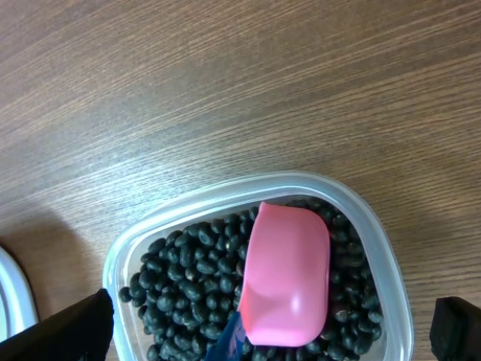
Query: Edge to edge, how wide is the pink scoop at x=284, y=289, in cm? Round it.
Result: I'd say 4 centimeters.
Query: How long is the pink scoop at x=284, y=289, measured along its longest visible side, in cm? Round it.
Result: Approximately 7 centimeters.
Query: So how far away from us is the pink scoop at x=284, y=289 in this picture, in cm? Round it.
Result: It's roughly 16 centimeters from the lens.
